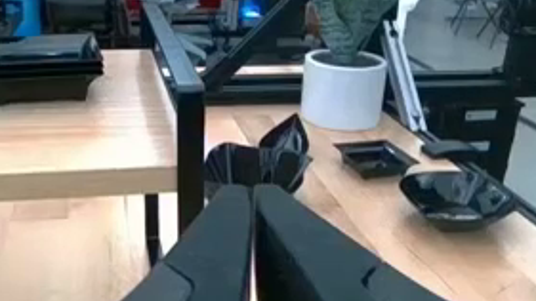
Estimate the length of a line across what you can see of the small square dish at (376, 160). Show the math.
True size ≈ 7.2 cm
Edge pixels: (342, 160), (414, 160)
Size in the image = 414 − 342 = 72 px
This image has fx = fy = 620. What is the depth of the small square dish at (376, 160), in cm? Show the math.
Depth = focal length × true size / size in the image = 620 × 7.2 / 72 = 62.0 cm
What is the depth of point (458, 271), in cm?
44.4
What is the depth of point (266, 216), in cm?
9.2
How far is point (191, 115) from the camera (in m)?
0.233
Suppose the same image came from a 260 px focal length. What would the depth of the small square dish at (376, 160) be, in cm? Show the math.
Depth = focal length × true size / size in the image = 260 × 7.2 / 72 = 26.0 cm
